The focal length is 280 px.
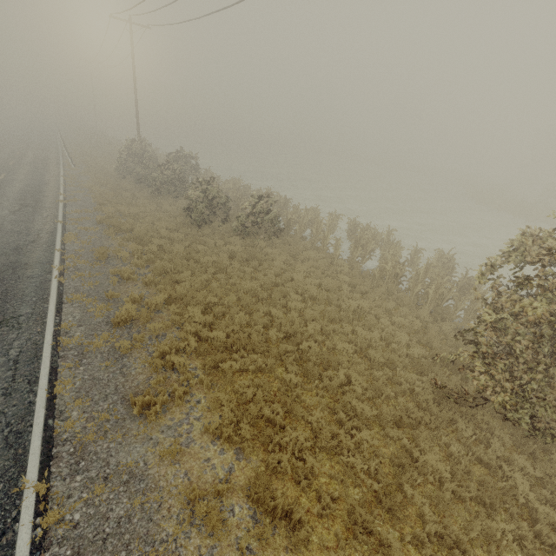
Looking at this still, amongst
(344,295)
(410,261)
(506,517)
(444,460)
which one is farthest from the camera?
(410,261)

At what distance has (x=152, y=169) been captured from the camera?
23.5 meters

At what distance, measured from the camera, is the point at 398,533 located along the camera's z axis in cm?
530

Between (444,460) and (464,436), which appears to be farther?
(464,436)

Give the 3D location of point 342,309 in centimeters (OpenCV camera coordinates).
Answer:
(261, 128, 1122)

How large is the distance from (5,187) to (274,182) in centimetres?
2526

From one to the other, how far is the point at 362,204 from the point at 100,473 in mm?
30666

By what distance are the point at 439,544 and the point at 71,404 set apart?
27.0 ft

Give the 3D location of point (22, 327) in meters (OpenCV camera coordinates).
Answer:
(-7.56, 1.45, 8.21)

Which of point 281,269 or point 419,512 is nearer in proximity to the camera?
point 419,512

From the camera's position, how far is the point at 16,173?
22.5m

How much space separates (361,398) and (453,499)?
2.63 metres

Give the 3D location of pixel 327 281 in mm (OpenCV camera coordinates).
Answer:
(2268, 140, 12844)

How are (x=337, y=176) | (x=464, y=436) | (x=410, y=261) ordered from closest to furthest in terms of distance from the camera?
(x=464, y=436) < (x=410, y=261) < (x=337, y=176)

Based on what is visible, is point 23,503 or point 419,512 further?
point 419,512

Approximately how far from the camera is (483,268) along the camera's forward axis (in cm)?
1847

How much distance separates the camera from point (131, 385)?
7.18m

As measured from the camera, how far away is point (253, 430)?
247 inches

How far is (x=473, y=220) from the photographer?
101 feet

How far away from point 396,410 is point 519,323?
12.2 ft
